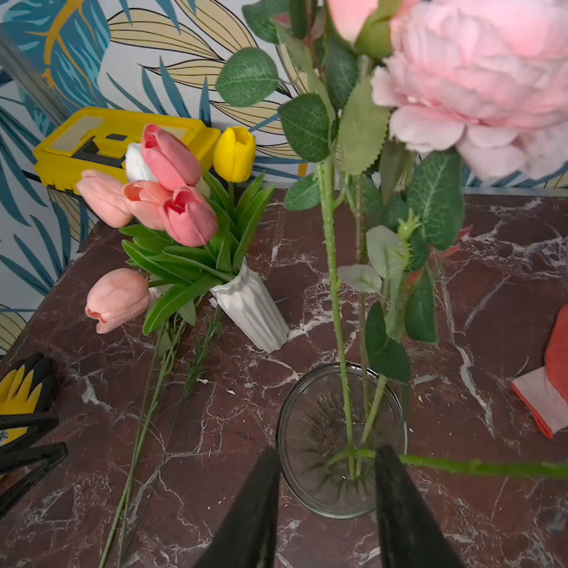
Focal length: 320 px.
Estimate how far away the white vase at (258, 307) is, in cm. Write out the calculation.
Real size ≈ 5.5 cm
Endpoints: (237, 325), (271, 297)
Apparent size = √((271 - 237)² + (325 - 297)²) = 44 px
Depth = focal length × real size / apparent size = 320 × 5.5 / 44 = 40.0 cm
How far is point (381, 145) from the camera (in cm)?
15.7
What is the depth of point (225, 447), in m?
0.45
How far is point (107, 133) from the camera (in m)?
0.59
